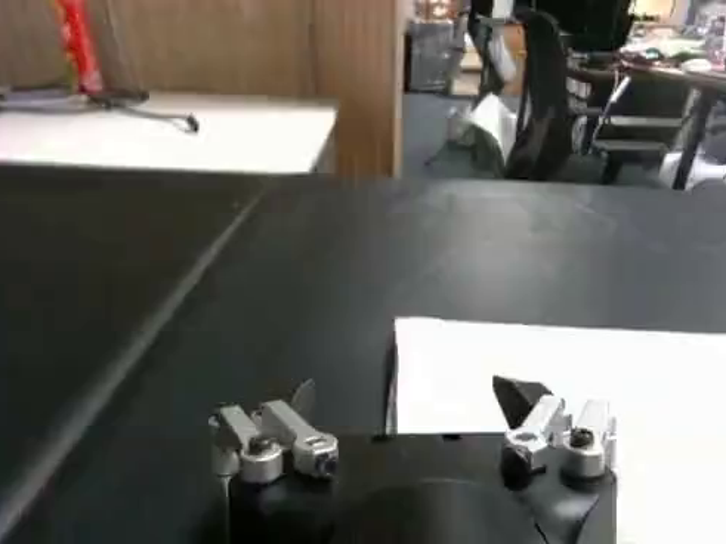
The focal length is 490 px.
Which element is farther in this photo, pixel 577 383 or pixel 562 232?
pixel 562 232

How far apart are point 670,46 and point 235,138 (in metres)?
2.08

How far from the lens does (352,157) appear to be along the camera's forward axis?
117.5cm

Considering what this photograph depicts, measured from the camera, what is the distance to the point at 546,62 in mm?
1524

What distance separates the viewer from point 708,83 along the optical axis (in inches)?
64.57

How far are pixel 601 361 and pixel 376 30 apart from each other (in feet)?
2.88

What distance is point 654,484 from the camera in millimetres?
212

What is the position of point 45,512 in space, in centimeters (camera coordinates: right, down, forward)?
(-13.6, 10.3, 21.3)

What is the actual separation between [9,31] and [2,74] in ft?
0.43

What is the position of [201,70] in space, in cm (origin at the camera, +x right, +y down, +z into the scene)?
(-42.5, -53.4, 130.5)

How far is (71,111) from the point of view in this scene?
0.97m

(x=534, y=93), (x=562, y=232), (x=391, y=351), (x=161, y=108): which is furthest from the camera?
(x=534, y=93)

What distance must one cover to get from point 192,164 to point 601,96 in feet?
6.70

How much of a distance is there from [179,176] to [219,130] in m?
0.30

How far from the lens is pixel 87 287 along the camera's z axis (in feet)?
1.22

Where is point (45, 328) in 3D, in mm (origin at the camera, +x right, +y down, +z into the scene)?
(-208, 37, 326)

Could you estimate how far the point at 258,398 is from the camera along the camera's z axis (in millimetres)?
274

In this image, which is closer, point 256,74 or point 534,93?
point 256,74

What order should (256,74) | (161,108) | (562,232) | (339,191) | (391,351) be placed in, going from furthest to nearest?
1. (256,74)
2. (161,108)
3. (339,191)
4. (562,232)
5. (391,351)

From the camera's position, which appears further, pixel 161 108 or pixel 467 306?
pixel 161 108

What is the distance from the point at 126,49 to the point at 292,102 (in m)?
0.51

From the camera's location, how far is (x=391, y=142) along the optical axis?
1044 millimetres

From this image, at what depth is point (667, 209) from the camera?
0.53 meters
